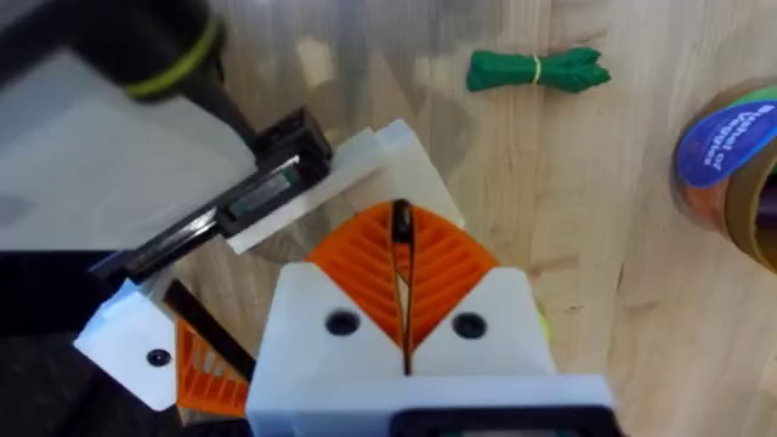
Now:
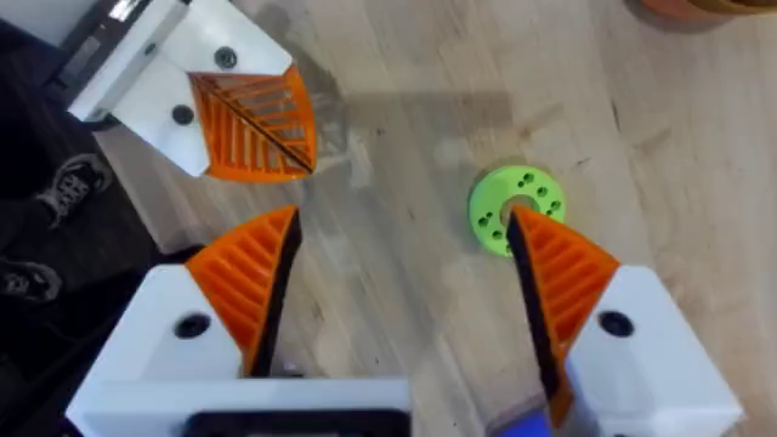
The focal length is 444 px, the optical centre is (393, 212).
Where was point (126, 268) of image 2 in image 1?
hidden
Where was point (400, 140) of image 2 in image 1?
hidden
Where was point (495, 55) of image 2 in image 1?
[538, 197]
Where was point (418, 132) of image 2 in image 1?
hidden
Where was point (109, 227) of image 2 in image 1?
hidden
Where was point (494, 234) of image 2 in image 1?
hidden
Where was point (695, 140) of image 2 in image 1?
[675, 315]
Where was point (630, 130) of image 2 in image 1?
[627, 294]
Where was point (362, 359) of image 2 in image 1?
hidden
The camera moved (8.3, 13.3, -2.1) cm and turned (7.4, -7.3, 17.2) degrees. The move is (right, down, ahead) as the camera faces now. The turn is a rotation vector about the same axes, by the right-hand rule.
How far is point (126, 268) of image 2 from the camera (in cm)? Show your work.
In image 1: hidden, so can't triangulate
Depth ≈ 127.5 cm
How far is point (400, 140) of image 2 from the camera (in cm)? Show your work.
In image 1: hidden, so can't triangulate
Depth ≈ 41.4 cm
